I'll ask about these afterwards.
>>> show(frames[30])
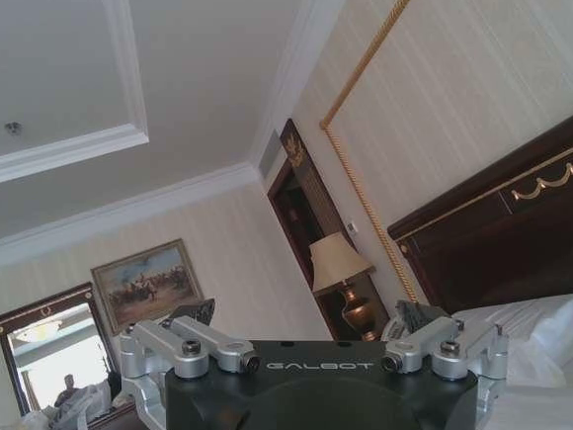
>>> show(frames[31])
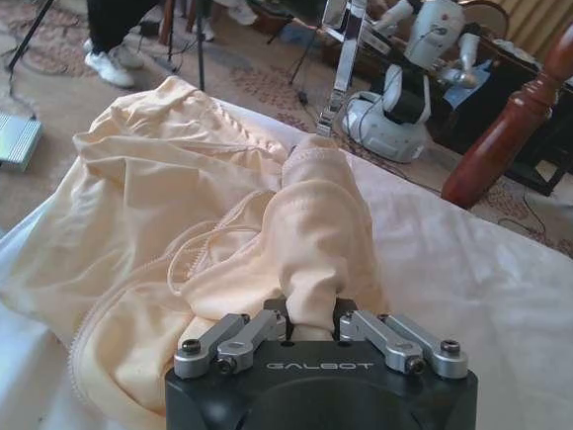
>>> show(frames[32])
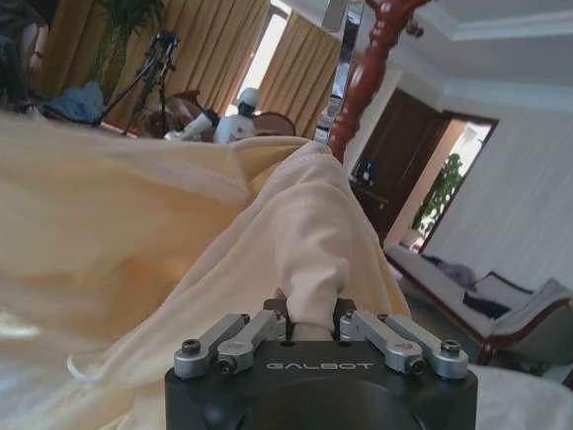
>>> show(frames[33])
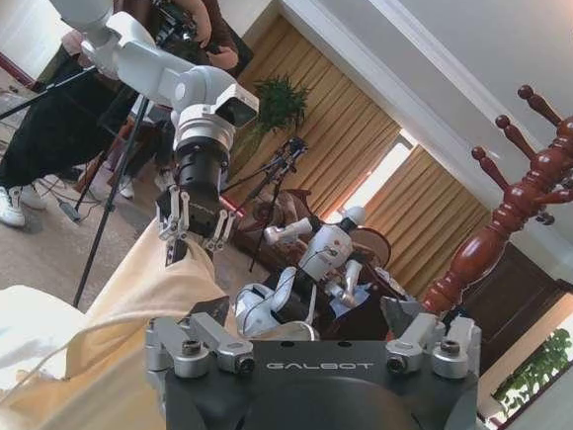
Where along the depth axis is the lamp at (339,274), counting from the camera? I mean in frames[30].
2.36 m

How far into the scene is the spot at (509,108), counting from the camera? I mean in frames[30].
1.37 m

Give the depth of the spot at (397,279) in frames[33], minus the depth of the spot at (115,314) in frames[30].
2.03 m

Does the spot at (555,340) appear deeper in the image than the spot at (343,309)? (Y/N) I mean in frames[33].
Y

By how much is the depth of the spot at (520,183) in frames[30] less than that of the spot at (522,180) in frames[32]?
2.46 m

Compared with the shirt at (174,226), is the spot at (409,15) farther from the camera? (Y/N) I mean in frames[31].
Y

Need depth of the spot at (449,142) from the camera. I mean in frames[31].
3.27 m

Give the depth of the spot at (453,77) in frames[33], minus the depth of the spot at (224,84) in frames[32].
-1.62 m

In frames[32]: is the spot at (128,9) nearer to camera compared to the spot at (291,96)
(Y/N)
Y

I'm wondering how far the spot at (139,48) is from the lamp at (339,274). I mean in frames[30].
1.67 m

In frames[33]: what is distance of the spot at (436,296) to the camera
0.88 m

